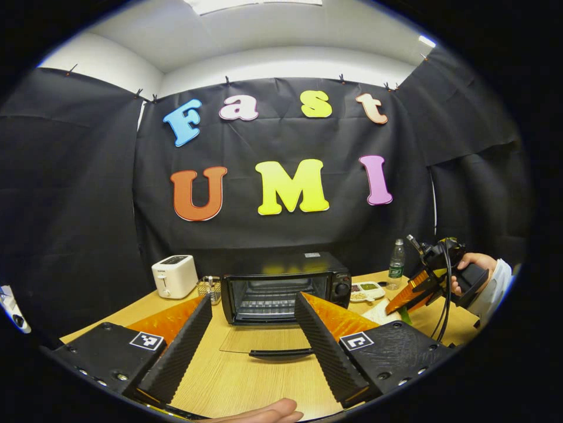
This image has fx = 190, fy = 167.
Q1. What's the z-distance of pixel (294, 180) from the camera?
A) 424 mm
B) 286 mm
C) 927 mm
D) 627 mm
A1. C)

Q2. pixel (205, 314) further from lens than pixel (329, 80)
A) No
B) Yes
A2. A)

Q3. Need depth of pixel (277, 133) from the camera.
A) 546 mm
B) 943 mm
A3. B)

Q4. Looking at this photo, what's the depth of pixel (125, 240)?
A) 715 mm
B) 459 mm
A4. A)

